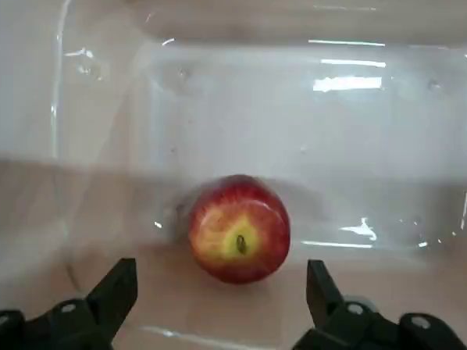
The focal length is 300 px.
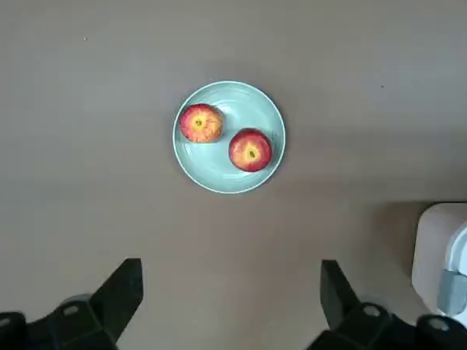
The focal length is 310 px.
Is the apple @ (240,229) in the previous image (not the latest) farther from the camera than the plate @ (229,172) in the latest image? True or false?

false

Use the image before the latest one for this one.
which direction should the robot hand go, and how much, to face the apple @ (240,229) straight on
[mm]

8 mm to the right and 3 mm up

